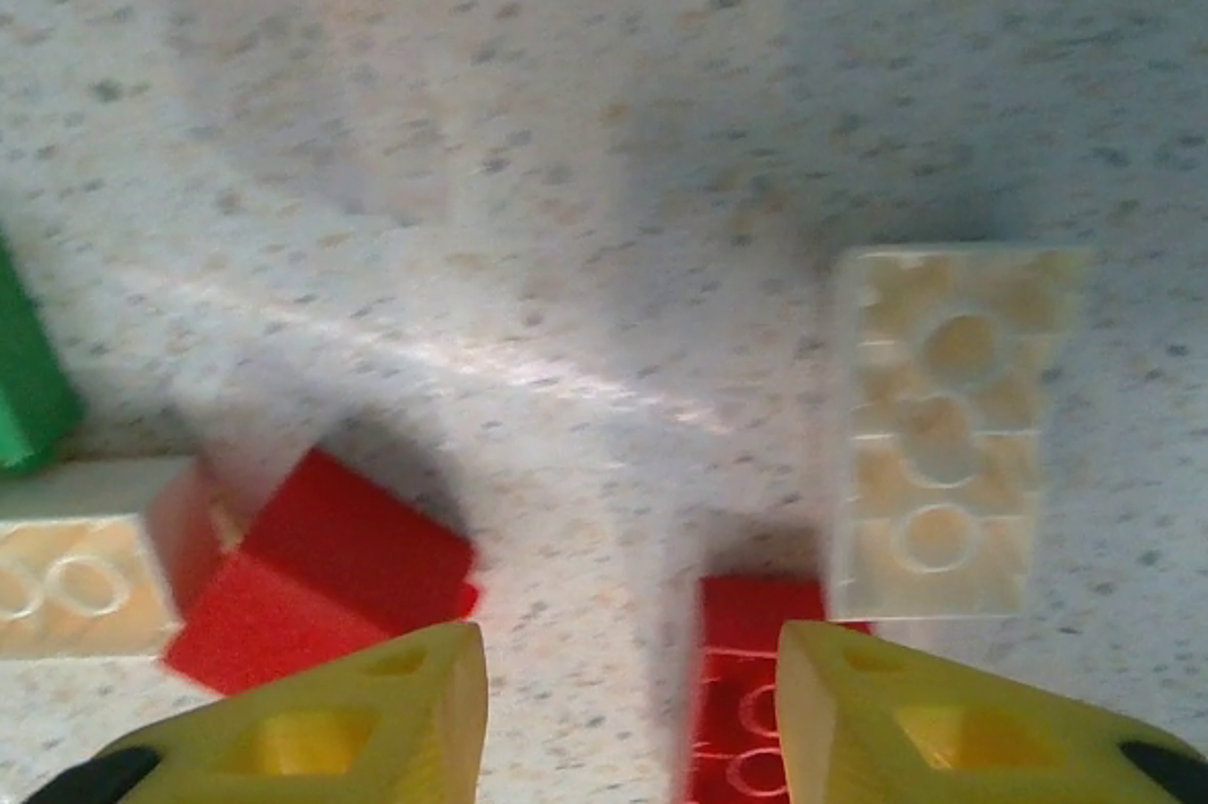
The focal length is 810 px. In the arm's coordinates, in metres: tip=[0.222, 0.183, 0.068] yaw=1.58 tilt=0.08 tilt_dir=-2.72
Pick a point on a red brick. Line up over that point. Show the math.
Red brick: at (749, 747)
Where the gripper would land: (638, 434)
Error right in the picture: about 0.021 m
Error up in the picture: about -0.056 m
Picture right, in the arm's axes = (cos(yaw), sin(yaw)) = (cos(1.58), sin(1.58)) = (-0.009, 1.000)
Picture up, in the arm's axes = (-sin(yaw), cos(yaw)) = (-1.000, -0.009)
Move = error right * picture right + error up * picture up = 0.021 * (-0.009, 1.000) + (-0.056) * (-1.000, -0.009) = (0.056, 0.022) m
Target = tip + move = (0.222, 0.183) + (0.056, 0.022) = (0.278, 0.205) m
Distance to move = sqrt(0.056^2 + 0.022^2) = 0.060 m
Already lined up (within 0.02 m)? 0.060 >= 0.02, so no
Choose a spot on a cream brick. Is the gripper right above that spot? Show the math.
Cream brick: at (944, 429)
Where the gripper would land: (638, 434)
Error right in the picture: about 0.047 m
Error up in the picture: about 0.012 m
Picture right, in the arm's axes = (cos(yaw), sin(yaw)) = (cos(1.58), sin(1.58)) = (-0.009, 1.000)
Picture up, in the arm's axes = (-sin(yaw), cos(yaw)) = (-1.000, -0.009)
Move = error right * picture right + error up * picture up = 0.047 * (-0.009, 1.000) + 0.012 * (-1.000, -0.009) = (-0.012, 0.047) m
Target = tip + move = (0.222, 0.183) + (-0.012, 0.047) = (0.210, 0.230) m
Distance to move = sqrt((-0.012)^2 + 0.047^2) = 0.049 m
Lined up (within 0.02 m)? 0.049 >= 0.02, so no
